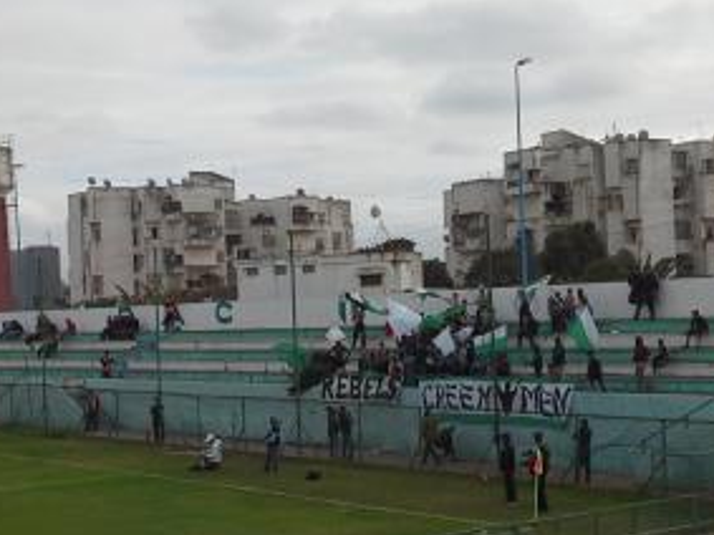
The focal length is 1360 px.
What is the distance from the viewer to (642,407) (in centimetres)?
3428

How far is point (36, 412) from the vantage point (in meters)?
54.0

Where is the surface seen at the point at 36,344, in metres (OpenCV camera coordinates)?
(-15.97, 3.84, 67.73)

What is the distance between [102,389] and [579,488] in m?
23.4

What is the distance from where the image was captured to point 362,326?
48527 mm

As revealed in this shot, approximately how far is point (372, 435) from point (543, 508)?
1205cm

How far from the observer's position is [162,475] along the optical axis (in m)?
37.8

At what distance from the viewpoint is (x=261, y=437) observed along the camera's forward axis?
44577mm

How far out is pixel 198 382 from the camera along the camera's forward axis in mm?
51603

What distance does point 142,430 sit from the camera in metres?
49.4

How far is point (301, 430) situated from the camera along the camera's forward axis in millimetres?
42664

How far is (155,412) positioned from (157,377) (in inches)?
265

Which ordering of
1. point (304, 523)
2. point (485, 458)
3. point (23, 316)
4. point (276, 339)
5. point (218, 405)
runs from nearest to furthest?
point (304, 523) < point (485, 458) < point (218, 405) < point (276, 339) < point (23, 316)

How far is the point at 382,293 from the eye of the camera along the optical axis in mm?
57236

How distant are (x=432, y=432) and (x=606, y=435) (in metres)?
5.38

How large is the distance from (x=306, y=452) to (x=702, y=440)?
13.9 metres

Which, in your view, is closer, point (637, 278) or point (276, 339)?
point (637, 278)

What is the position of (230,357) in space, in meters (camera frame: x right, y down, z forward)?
(-5.09, 3.62, 54.94)

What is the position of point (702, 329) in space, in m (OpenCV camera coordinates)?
(10.03, 1.80, 39.78)

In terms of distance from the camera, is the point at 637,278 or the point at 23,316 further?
the point at 23,316

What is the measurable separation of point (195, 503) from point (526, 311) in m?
14.8

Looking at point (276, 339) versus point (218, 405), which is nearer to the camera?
point (218, 405)

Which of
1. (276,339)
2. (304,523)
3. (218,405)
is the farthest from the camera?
(276,339)
